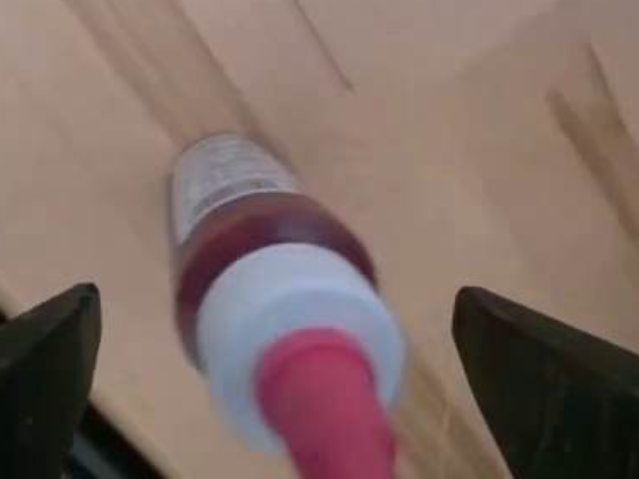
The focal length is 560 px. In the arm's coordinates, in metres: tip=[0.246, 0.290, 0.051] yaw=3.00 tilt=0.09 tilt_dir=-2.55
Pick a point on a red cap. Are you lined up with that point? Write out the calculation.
Red cap: at (322, 408)
Spot straight below the gripper: (291, 308)
Offset right in the picture ~ -0.003 m
Offset up in the picture ~ 0.007 m (as if seen from straight overhead; perspective puts the point's pixel below the landing spot)
Picture right, in the arm's axes = (cos(yaw), sin(yaw)) = (cos(3.00), sin(3.00)) = (-0.990, 0.141)
Picture up, in the arm's axes = (-sin(yaw), cos(yaw)) = (-0.141, -0.990)
Move = offset right * picture right + offset up * picture up = -0.003 * (-0.990, 0.141) + 0.007 * (-0.141, -0.990) = (0.002, -0.007) m
Target = tip + move = (0.246, 0.290) + (0.002, -0.007) = (0.248, 0.283) m
Distance to move = sqrt(0.002**2 + (-0.007)**2) = 0.007 m
Lined up (within 0.02 m)? 0.007 < 0.02, so yes
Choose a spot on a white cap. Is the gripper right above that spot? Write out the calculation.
White cap: at (292, 288)
Spot straight below the gripper: (291, 308)
Offset right in the picture ~ -0.005 m
Offset up in the picture ~ 0.016 m
Picture right, in the arm's axes = (cos(yaw), sin(yaw)) = (cos(3.00), sin(3.00)) = (-0.990, 0.141)
Picture up, in the arm's axes = (-sin(yaw), cos(yaw)) = (-0.141, -0.990)
Move = offset right * picture right + offset up * picture up = -0.005 * (-0.990, 0.141) + 0.016 * (-0.141, -0.990) = (0.003, -0.017) m
Target = tip + move = (0.246, 0.290) + (0.003, -0.017) = (0.249, 0.273) m
Distance to move = sqrt(0.003**2 + (-0.017)**2) = 0.017 m
Lined up (within 0.02 m)? 0.017 < 0.02, so yes
